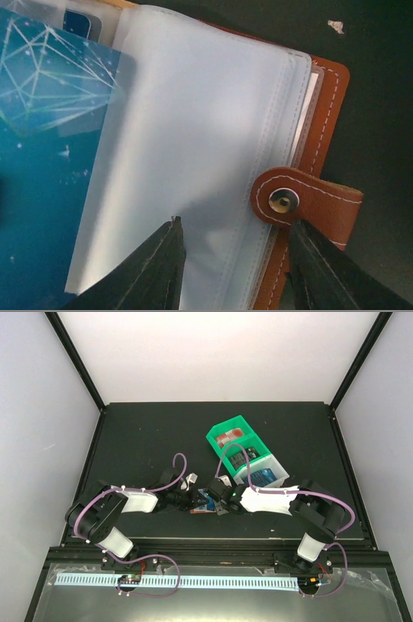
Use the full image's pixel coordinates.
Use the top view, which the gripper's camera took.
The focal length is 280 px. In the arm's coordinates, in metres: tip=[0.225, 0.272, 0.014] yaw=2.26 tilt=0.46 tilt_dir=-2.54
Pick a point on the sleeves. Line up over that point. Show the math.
Sleeves: at (195, 151)
Spot straight below the gripper: (235, 235)
Gap right in the picture ≈ -0.013 m
Gap up in the picture ≈ 0.028 m
Picture right, in the arm's axes = (cos(yaw), sin(yaw)) = (cos(2.26), sin(2.26)) = (-0.636, 0.772)
Picture up, in the arm's axes = (-sin(yaw), cos(yaw)) = (-0.772, -0.636)
Move = gap right * picture right + gap up * picture up = -0.013 * (-0.636, 0.772) + 0.028 * (-0.772, -0.636) = (-0.013, -0.028) m
New position = tip + move = (0.225, 0.272) + (-0.013, -0.028) = (0.212, 0.244) m
Distance to move = sqrt((-0.013)^2 + (-0.028)^2) = 0.031 m
Already lined up (within 0.02 m)? 0.031 >= 0.02, so no
